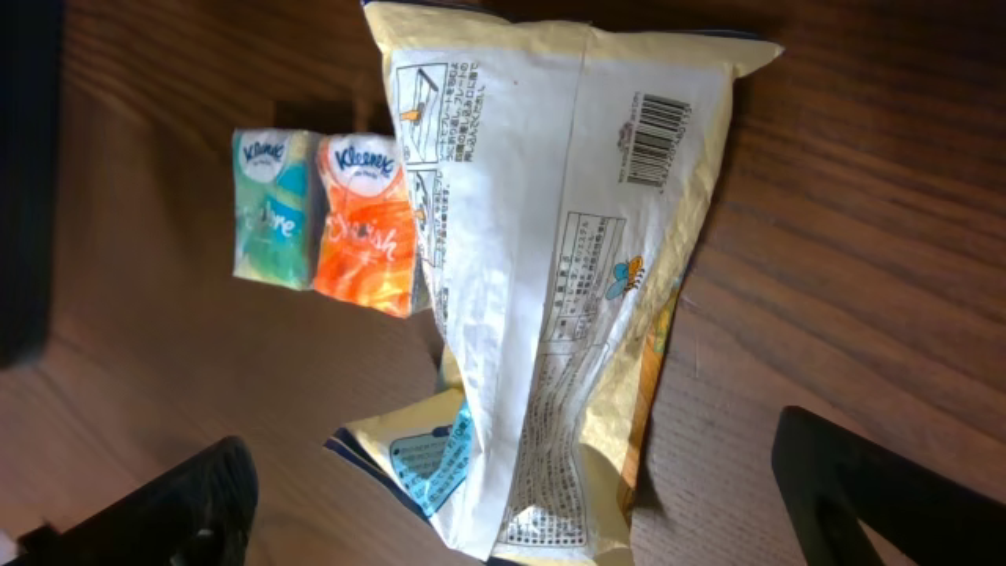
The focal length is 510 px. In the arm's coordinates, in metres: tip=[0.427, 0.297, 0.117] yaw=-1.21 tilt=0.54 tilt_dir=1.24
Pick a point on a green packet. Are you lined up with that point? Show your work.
Green packet: pixel (277, 186)
Where the gripper would land: (611, 357)
Offset right in the image ≈ -0.151 m
Offset up in the image ≈ 0.064 m
Image right, in the arm's axes = (cos(yaw), sin(yaw)) = (cos(-1.21), sin(-1.21)) = (0.353, -0.936)
Image up, in the arm's axes = (-sin(yaw), cos(yaw)) = (0.936, 0.353)
Move = offset right × image right + offset up × image up = -0.151 × (0.353, -0.936) + 0.064 × (0.936, 0.353) = (0.007, 0.164) m
New position = tip + move = (0.427, 0.297) + (0.007, 0.164) = (0.434, 0.461) m
Length of the move = √(0.007² + 0.164²) = 0.164 m
Lined up (within 0.02 m)? 0.164 ≥ 0.02, so no
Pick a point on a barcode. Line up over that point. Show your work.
Barcode: pixel (665, 112)
Where the gripper would land: (611, 357)
Offset right in the image ≈ 0.019 m
Offset up in the image ≈ 0.077 m
Image right, in the arm's axes = (cos(yaw), sin(yaw)) = (cos(-1.21), sin(-1.21)) = (0.353, -0.936)
Image up, in the arm's axes = (-sin(yaw), cos(yaw)) = (0.936, 0.353)
Move = offset right × image right + offset up × image up = 0.019 × (0.353, -0.936) + 0.077 × (0.936, 0.353) = (0.079, 0.009) m
New position = tip + move = (0.427, 0.297) + (0.079, 0.009) = (0.506, 0.306) m
Length of the move = √(0.079² + 0.009²) = 0.080 m
Lined up before the move (within 0.02 m)? 0.080 ≥ 0.02, so no
